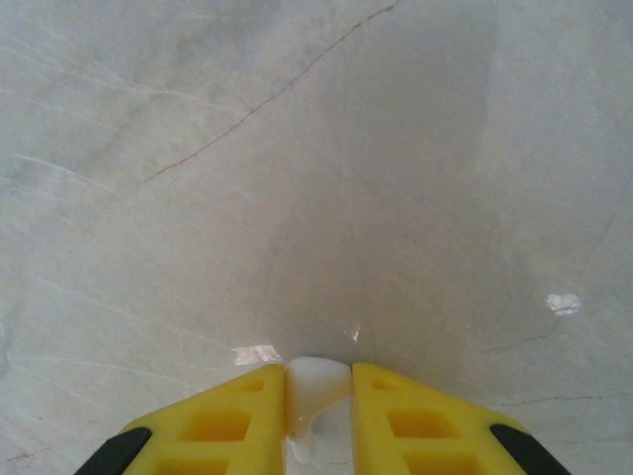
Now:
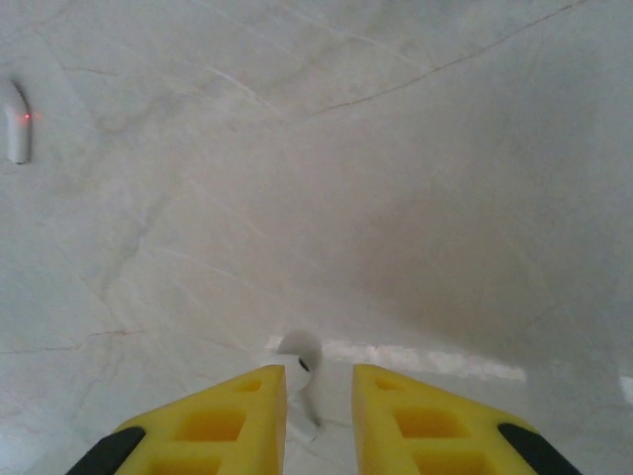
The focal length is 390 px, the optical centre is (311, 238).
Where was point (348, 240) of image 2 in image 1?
[225, 305]
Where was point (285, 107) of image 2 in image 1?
[111, 181]
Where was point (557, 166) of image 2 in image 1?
[401, 186]
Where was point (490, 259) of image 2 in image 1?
[369, 291]
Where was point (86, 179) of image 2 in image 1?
out of view
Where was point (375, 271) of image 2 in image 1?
[262, 329]
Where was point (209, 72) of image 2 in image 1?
[15, 159]
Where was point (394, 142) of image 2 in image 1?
[235, 194]
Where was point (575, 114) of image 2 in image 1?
[401, 130]
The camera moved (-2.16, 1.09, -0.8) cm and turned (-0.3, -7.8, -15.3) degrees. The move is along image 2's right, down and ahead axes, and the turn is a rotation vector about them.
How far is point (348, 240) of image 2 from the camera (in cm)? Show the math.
In image 1: (225, 305)
Lens distortion: small
Corrected for the turn = (225, 305) rotated by (0.3, 7.8, 15.3) degrees = (265, 284)
Parallax in x = 265 − 348 = -83 px
Pixels from centre = 265 − 311 = -46 px
Depth = (focal length × move right − pixels from centre × move ahead) ÷ parallax = (390 × (-2.16) − (-46) × (-0.8)) ÷ (-83) = (-842.4 − 36.8) ÷ (-83) = -879.2 ÷ (-83) = 10.6 cm
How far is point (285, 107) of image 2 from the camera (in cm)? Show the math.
In image 1: (111, 181)
Lens distortion: small
Corrected for the turn = (111, 181) rotated by (0.3, 7.8, 15.3) degrees = (194, 141)
Parallax in x = 194 − 285 = -91 px
Pixels from centre = 194 − 311 = -117 px
Depth = (focal length × move right − pixels from centre × move ahead) ÷ parallax = (390 × (-2.16) − (-117) × (-0.8)) ÷ (-91) = (-842.4 − 93.6) ÷ (-91) = -936 ÷ (-91) = 10.3 cm
